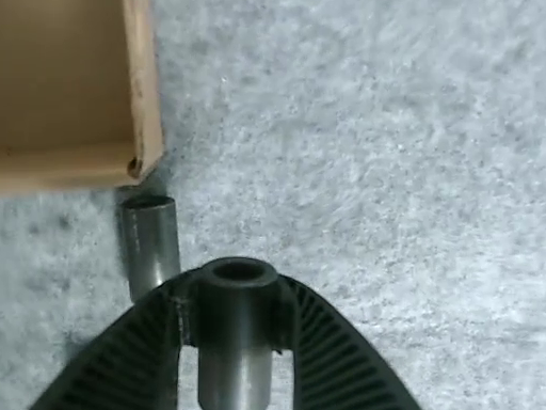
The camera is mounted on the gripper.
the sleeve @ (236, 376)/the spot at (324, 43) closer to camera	the sleeve @ (236, 376)
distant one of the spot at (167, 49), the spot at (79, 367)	the spot at (167, 49)
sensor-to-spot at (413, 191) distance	171 mm
